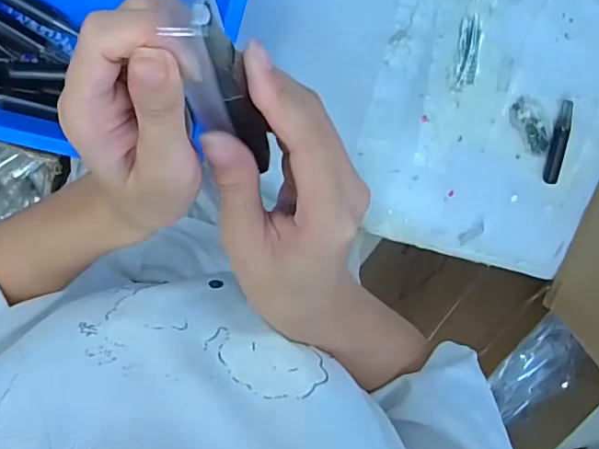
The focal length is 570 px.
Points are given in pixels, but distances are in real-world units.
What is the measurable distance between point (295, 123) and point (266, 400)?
141 mm

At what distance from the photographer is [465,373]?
1.172ft

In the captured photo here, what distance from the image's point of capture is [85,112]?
18.1cm

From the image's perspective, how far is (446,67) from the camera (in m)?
0.60

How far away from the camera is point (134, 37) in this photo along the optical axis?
16.2 centimetres

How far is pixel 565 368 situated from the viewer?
50.68 inches

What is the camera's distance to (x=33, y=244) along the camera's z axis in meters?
0.29

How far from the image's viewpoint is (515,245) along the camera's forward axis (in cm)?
73.9

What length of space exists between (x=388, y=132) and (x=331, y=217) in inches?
16.73

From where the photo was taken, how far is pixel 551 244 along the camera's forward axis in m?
0.76

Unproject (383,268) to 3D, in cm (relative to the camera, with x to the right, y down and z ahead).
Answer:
(22.7, 12.0, 150.3)

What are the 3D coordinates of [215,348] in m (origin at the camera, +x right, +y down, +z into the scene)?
(-0.041, 0.064, 0.285)

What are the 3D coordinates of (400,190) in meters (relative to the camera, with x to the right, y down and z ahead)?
(0.119, -0.037, 0.654)

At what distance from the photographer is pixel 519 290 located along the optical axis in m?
1.11
